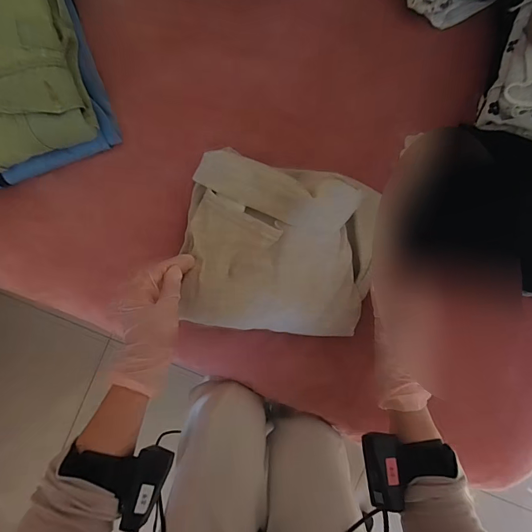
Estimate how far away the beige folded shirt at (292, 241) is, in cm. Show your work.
Edges: (183, 241), (373, 241)
Physical size ≈ 24.7 cm
Size in pixels = 373 − 183 = 190 px
Focal length ≈ 360 px
Distance from the camera = focal length × physical size ÷ size in pixels = 360 × 24.7 ÷ 190 = 46.8 cm
